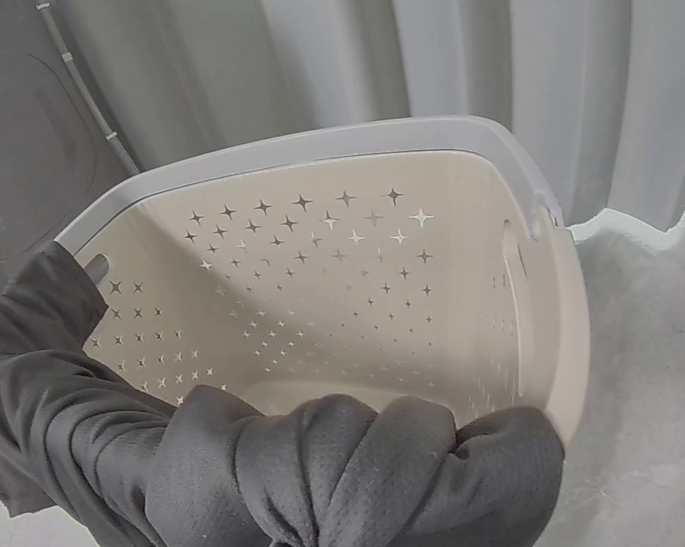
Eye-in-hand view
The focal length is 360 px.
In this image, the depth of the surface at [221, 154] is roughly 31.8 centimetres.
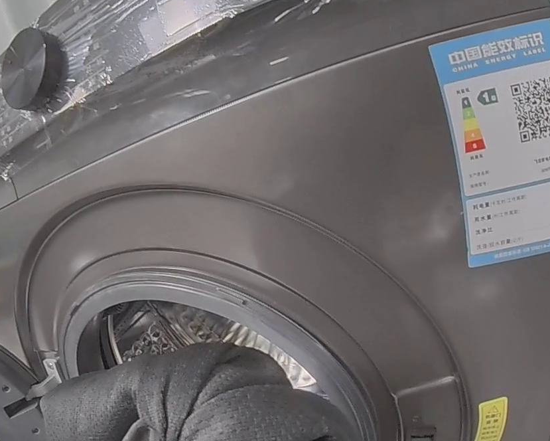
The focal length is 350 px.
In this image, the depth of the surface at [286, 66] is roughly 17.1 centimetres.
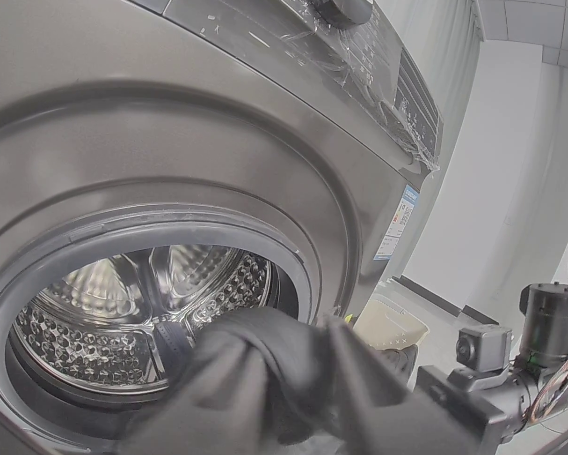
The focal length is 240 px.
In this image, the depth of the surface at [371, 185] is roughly 24.1 centimetres.
